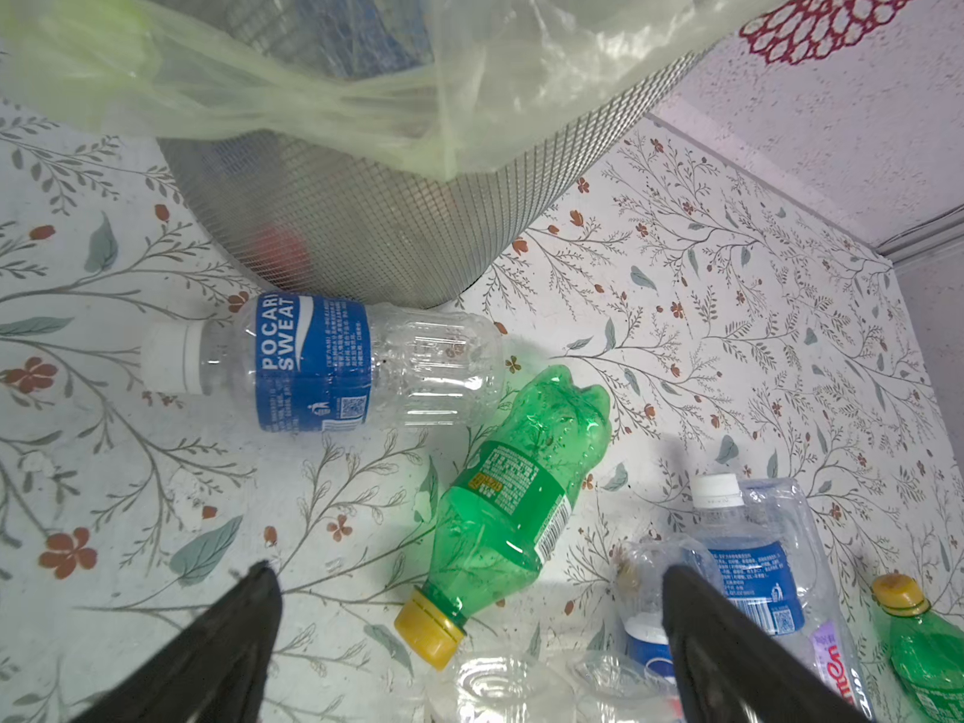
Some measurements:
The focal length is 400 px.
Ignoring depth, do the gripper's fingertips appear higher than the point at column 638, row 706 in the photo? yes
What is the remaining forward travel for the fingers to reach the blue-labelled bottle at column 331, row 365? 9.2 cm
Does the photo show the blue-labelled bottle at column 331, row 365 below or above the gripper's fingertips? above
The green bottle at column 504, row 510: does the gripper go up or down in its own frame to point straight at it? down
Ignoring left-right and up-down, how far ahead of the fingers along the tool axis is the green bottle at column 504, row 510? 7.8 cm
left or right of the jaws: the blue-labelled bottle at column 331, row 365 left
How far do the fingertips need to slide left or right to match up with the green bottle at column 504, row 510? right: 1.0 cm
